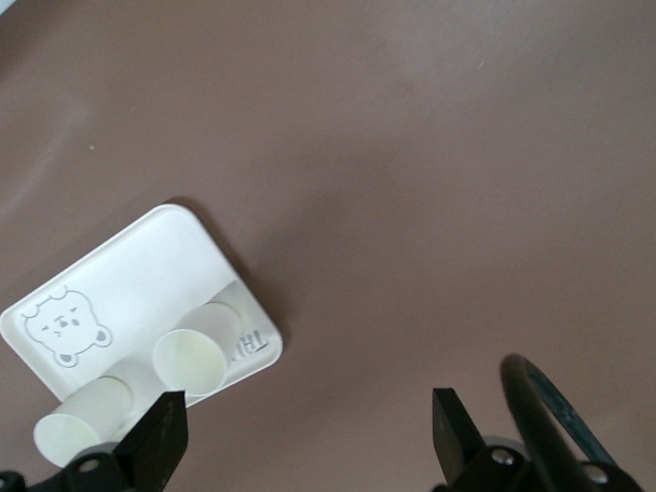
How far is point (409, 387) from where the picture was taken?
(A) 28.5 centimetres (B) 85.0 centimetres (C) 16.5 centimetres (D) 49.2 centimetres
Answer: D
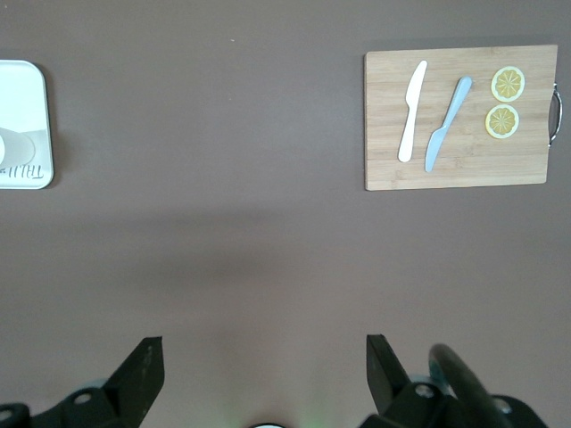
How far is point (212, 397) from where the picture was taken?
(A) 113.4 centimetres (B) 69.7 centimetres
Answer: B
